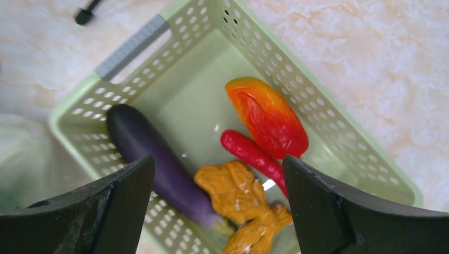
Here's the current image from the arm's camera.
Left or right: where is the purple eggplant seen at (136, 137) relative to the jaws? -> Left, that's it.
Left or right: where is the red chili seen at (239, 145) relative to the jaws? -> Right, that's it.
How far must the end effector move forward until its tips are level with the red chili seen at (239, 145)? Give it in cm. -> 7.2 cm from the fingertips.
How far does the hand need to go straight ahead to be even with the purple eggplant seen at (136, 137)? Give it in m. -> Looks like 0.068 m.
